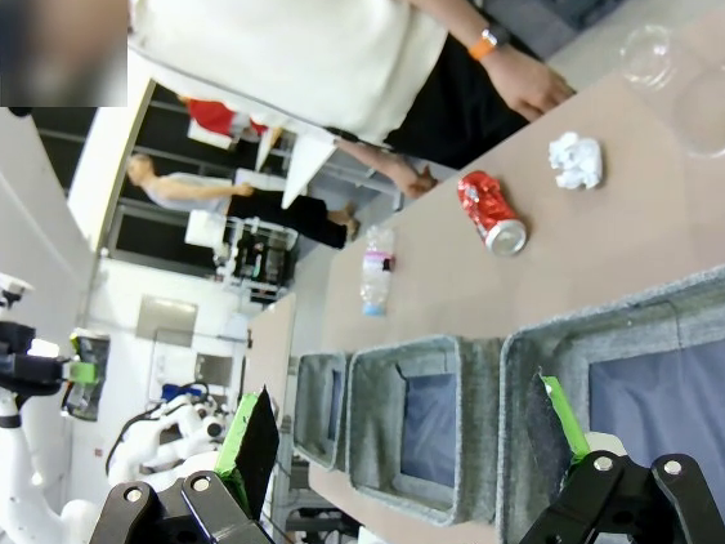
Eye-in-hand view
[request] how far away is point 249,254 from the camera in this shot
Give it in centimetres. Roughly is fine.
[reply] 415 centimetres
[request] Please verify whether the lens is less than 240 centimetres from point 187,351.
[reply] nope
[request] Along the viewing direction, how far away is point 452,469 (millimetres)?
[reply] 578 millimetres
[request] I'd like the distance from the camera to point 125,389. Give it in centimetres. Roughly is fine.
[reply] 480 centimetres
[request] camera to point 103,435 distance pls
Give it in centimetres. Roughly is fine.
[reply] 451 centimetres
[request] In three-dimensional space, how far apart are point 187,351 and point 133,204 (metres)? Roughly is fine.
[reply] 1.93 metres
